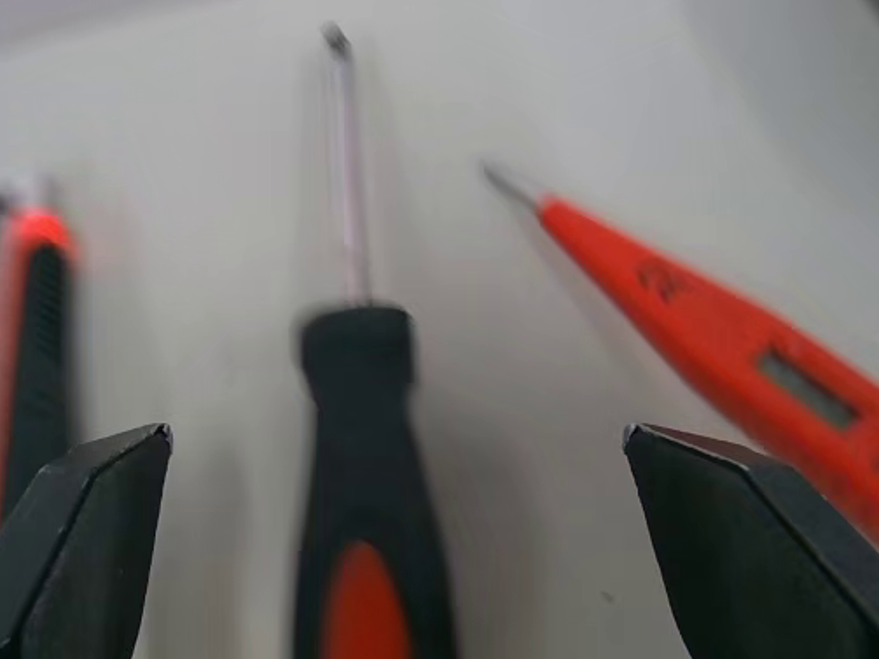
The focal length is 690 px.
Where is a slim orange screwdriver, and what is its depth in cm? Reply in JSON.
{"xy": [816, 411], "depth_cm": 11.2}
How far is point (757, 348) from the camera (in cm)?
12.0
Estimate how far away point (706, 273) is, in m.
0.14
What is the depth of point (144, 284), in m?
0.16
